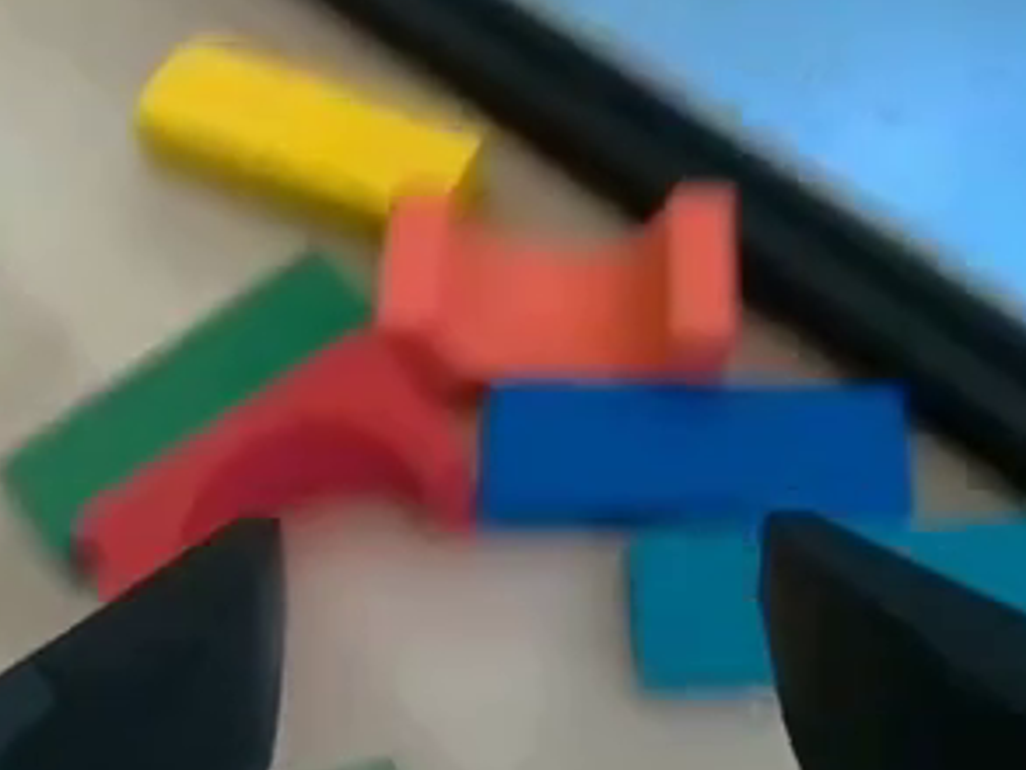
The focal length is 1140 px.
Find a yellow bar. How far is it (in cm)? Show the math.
Position in the image: (306, 131)
Opposite edges: (288, 204), (332, 78)
Size in pixels = √((332 − 288)² + (204 − 78)²) = 133 px
Physical size ≈ 3.0 cm
Depth = focal length × physical size ÷ size in pixels = 1140 × 3.0 ÷ 133 = 25.7 cm
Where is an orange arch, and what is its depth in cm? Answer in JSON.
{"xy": [565, 288], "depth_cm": 21.4}
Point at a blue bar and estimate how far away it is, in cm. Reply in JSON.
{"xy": [691, 446], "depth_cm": 19.8}
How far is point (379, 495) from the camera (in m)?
0.204
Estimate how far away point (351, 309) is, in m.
0.219
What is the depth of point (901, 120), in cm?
129.7
